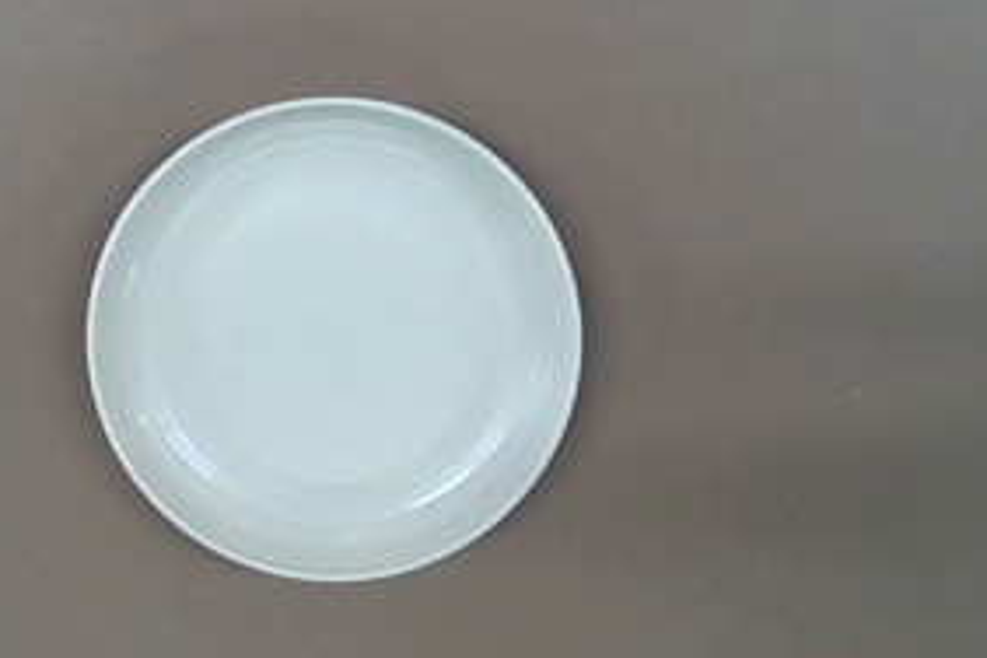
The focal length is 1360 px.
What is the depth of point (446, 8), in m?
0.545
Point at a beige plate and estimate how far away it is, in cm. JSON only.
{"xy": [337, 341], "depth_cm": 56.1}
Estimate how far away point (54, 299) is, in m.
0.569
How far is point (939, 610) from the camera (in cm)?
56.5
